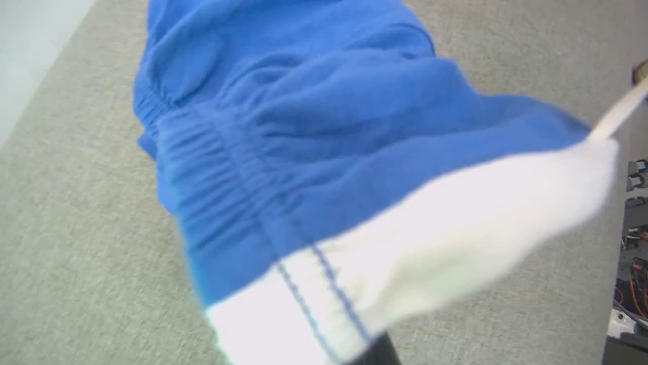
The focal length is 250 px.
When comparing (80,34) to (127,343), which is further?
(80,34)

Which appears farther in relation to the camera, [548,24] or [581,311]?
[548,24]

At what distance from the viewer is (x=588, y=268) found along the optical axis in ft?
0.50

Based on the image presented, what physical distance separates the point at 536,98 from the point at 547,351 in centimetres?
16.8

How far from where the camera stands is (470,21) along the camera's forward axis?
18.8 centimetres

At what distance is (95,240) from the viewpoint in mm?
153

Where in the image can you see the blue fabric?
(304,141)

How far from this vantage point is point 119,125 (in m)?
0.18

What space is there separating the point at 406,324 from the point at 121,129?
22.8cm

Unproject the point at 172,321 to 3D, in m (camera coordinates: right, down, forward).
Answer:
(-0.084, 0.083, 0.136)

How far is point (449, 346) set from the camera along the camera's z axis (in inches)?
5.25

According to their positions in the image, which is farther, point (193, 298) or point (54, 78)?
point (54, 78)

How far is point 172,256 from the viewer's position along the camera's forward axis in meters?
0.15

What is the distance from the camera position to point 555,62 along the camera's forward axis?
0.19 m

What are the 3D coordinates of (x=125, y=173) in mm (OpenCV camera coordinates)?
(-133, -1, 164)

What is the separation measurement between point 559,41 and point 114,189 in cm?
35.5

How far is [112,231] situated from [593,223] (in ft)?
1.06

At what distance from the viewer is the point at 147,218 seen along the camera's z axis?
0.504ft
